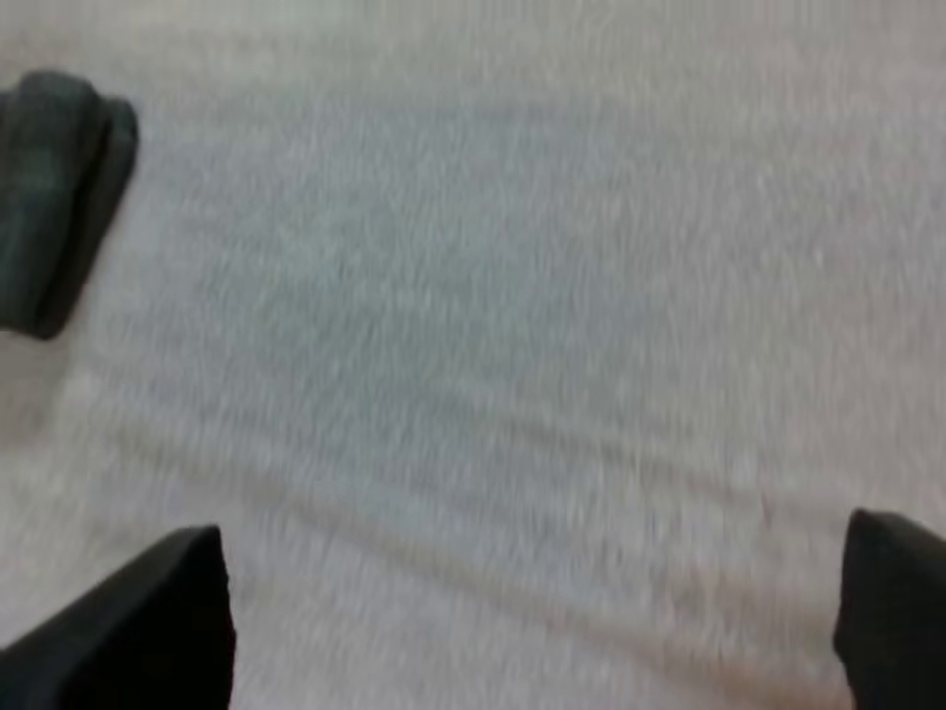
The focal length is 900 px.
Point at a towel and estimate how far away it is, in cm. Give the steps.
Position in the image: (52, 187)
Endpoints: (69, 74), (69, 315)
Span in pixels = 315 − 74 = 241 px
True span ≈ 14.7 cm
Depth = focal length × true span ÷ span in pixels = 900 × 14.7 ÷ 241 = 54.9 cm
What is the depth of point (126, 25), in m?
0.636
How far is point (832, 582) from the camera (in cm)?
37.3
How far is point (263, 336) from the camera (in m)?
0.504
